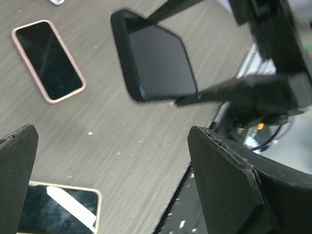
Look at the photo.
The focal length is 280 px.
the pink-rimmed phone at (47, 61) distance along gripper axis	27.9 centimetres
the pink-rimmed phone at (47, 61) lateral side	left
